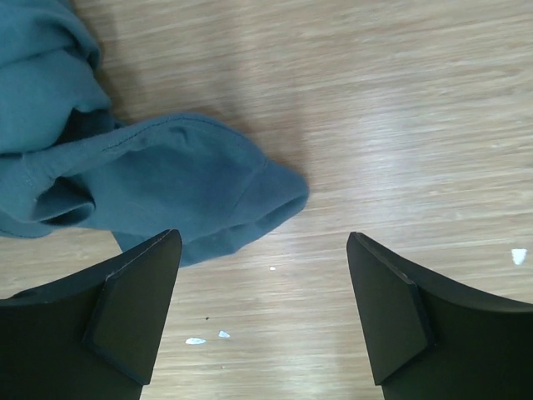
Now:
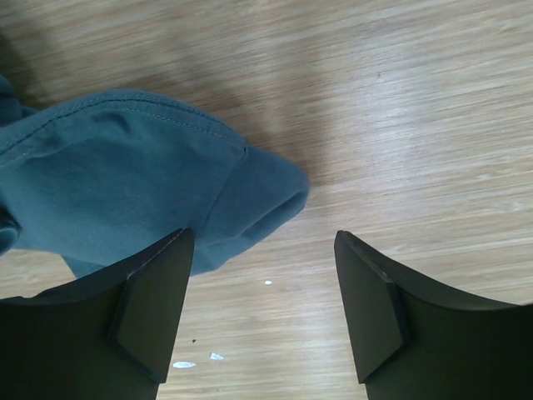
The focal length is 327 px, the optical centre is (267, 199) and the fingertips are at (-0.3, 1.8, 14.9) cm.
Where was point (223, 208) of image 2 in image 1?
[247, 200]
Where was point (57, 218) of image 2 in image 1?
[128, 199]
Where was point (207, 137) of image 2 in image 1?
[240, 150]
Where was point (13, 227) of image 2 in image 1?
[92, 203]
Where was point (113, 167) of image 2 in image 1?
[174, 165]
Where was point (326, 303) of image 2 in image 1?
[317, 289]
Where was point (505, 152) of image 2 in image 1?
[448, 175]
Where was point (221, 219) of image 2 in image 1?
[244, 208]
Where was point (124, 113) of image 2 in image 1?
[187, 129]
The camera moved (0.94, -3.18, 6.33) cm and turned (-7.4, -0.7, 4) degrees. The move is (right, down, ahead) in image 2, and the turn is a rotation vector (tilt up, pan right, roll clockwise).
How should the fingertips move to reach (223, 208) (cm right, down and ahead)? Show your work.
Match in image 1: (247, 200)
Lens distortion: small
With the camera's turn undone = (247, 200) rotated by (7.4, 0.7, -4) degrees = (250, 159)
Disparity in y = 159 - 208 = -49 px
Pixels from centre = 159 - 199 = -40 px
Depth = (focal length * move down - pixels from centre * move ahead) / disparity = (327 * (-3.18) - (-40) * 6.33) / (-49) = (-1039.86 - (-253.2)) / (-49) = -786.66 / (-49) = 16.1 cm
Right of the camera = (x - centre x) * depth / focal length = (223 - 267) * 16.1 / 327 = -2.2 cm
Down from the camera = (y - centre y) * depth / focal length = (208 - 199) * 16.1 / 327 = 0.4 cm
Offset = (right, down, depth) - fingertips = (-2.2, 0.4, 16.1) - (-0.3, 1.8, 14.9) = (-1.9, -1.4, 1.2) cm
Between the fingers? no
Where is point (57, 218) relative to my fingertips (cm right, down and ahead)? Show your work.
Match in image 1: (128, 199)
Lens distortion: small
With the camera's turn undone = (128, 199) rotated by (7.4, 0.7, -4) degrees = (131, 166)
Disparity in x = 131 - 57 = 74 px
Pixels from centre = 131 - 267 = -136 px
Depth = (focal length * move right - pixels from centre * move ahead) / disparity = (327 * 0.94 - (-136) * 6.33) / 74 = (307.38 - (-860.88)) / 74 = 1168.26 / 74 = 15.8 cm
Right of the camera ~ -10.3 cm
Down from the camera ~ 0.9 cm
Offset = (right, down, depth) - fingertips = (-10.3, 0.9, 15.8) - (-0.3, 1.8, 14.9) = (-10.0, -0.9, 0.9) cm
Between the fingers? no
